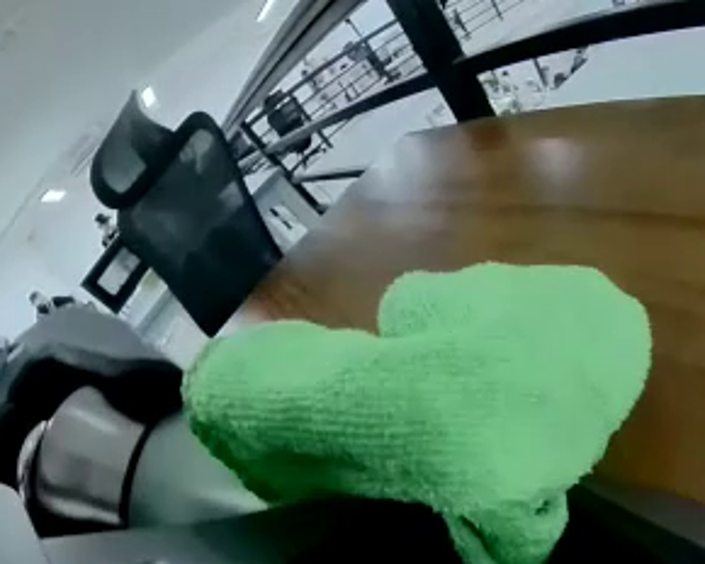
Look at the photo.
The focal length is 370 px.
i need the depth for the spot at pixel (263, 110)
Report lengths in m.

4.612 meters.

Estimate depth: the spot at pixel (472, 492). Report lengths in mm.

60 millimeters.

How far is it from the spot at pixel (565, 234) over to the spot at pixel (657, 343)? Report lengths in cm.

9.7 centimeters.

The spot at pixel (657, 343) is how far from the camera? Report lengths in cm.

11.0 centimeters.

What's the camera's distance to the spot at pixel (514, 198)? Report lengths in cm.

25.0 centimeters.

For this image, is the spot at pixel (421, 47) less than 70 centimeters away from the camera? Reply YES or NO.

YES.

